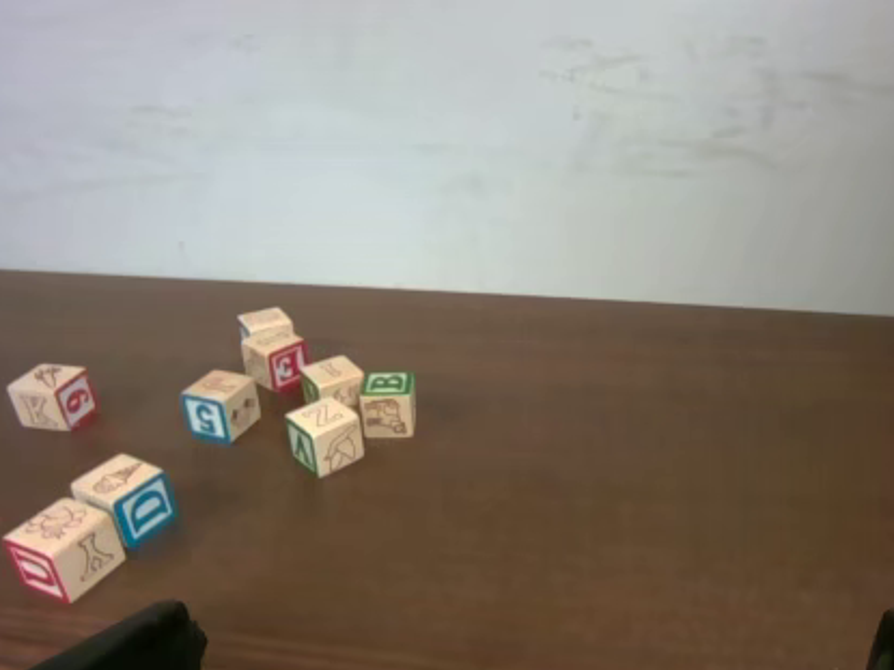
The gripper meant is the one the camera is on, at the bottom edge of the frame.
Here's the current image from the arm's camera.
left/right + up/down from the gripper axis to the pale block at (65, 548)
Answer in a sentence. The alignment correction needed for the pale block at (65, 548) in the gripper's frame is 20.2 cm to the left and 11.7 cm down.
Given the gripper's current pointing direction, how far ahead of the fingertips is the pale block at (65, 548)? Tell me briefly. Roughly 17.0 cm ahead of the tips.
